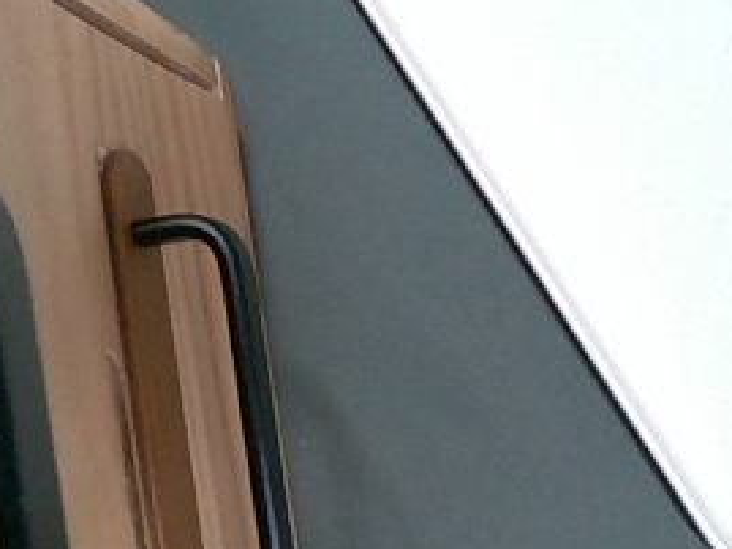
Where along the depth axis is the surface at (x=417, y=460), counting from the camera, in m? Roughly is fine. 0.42
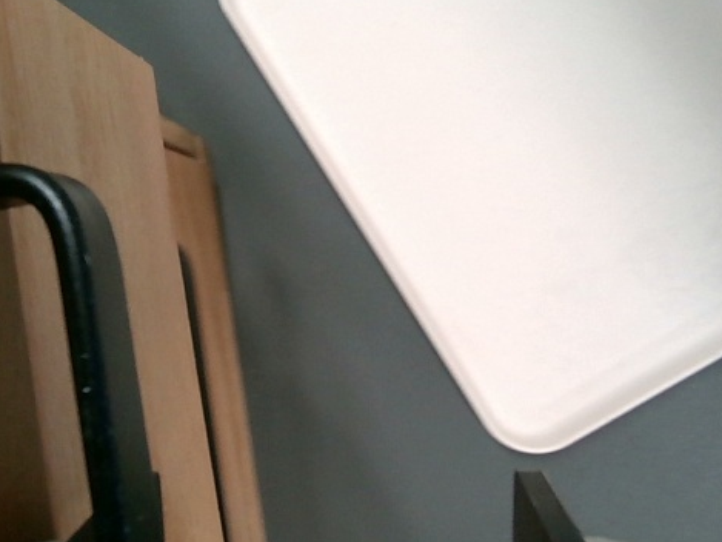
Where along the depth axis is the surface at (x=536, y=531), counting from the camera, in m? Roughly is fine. 0.11
